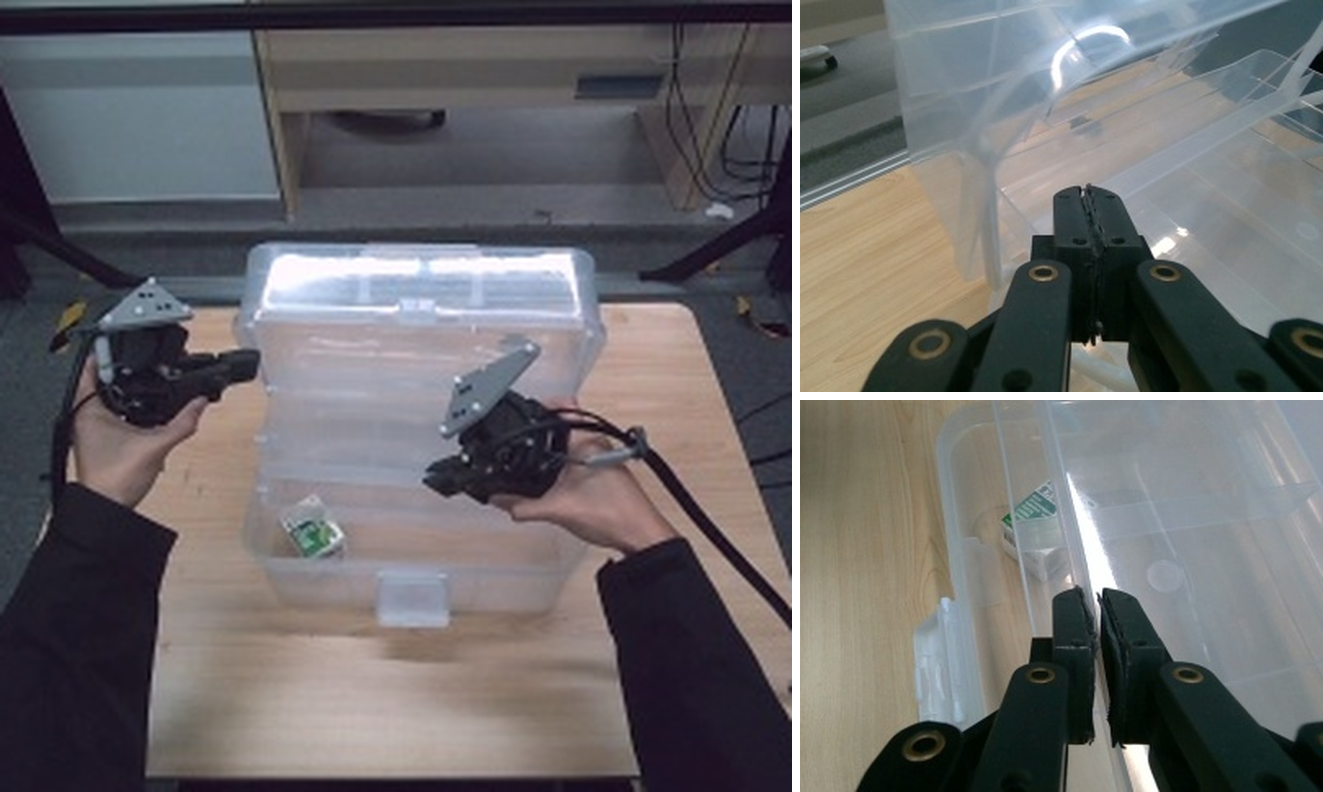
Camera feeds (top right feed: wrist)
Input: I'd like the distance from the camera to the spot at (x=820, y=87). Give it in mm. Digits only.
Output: 1440
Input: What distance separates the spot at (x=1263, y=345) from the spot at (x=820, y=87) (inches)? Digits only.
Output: 71
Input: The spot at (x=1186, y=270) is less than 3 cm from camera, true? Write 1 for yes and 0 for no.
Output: 0
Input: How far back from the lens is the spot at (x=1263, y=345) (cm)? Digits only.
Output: 6
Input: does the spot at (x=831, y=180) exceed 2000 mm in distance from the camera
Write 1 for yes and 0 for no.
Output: 0
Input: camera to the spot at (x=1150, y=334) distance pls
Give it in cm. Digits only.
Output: 7
